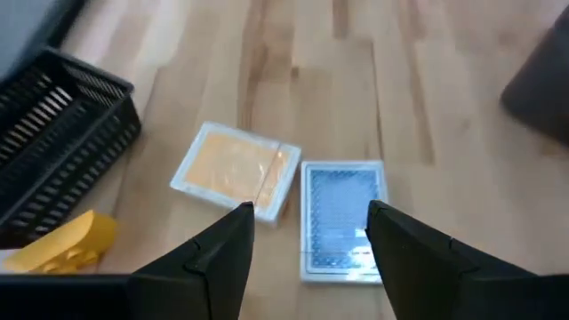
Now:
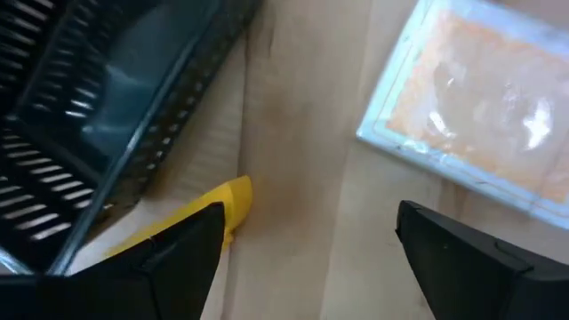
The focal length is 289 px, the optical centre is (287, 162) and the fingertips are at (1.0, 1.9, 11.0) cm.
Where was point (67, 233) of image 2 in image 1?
out of view
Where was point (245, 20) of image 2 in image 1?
[129, 139]
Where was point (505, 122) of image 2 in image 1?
[236, 170]
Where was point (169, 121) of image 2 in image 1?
[65, 191]
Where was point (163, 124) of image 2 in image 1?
[60, 191]
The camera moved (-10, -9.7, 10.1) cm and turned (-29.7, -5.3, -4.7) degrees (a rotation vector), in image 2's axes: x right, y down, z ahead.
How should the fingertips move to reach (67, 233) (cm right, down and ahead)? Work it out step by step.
Same point in image 1: out of view, so can't triangulate
Depth ≈ 10.9 cm
Right of the camera = (x − centre x) × depth / focal length = (67 − 287) × 10.9 / 289 = -8.3 cm
Down from the camera = (y − centre y) × depth / focal length = (233 − 162) × 10.9 / 289 = 2.7 cm
Offset = (right, down, depth) − fingertips = (-8.3, 2.7, 10.9) − (1.0, 1.9, 11.0) = (-9.3, 0.8, -0.1) cm
Would closing now pinch that exact spot? no
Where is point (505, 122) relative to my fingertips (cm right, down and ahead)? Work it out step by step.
Same point in image 1: (236, 170)
Lens distortion: small
With the camera's turn undone = (236, 170) rotated by (29.7, 5.3, 4.7) degrees = (265, 5)
Shift in x = 265 − 505 = -240 px
Pixels from centre = 265 − 287 = -22 px
Depth = (focal length × move right − pixels from centre × move ahead) / shift = (289 × (-10) − (-22) × 10.1) / (-240) = (-2890 − (-222.2)) / (-240) = -2667.8 / (-240) = 11.1 cm
Right of the camera = (x − centre x) × depth / focal length = (505 − 287) × 11.1 / 289 = 8.4 cm
Down from the camera = (y − centre y) × depth / focal length = (122 − 162) × 11.1 / 289 = -1.5 cm
Offset = (right, down, depth) − fingertips = (8.4, -1.5, 11.1) − (1.0, 1.9, 11.0) = (7.4, -3.4, 0.1) cm
Would closing now pinch that exact spot? no
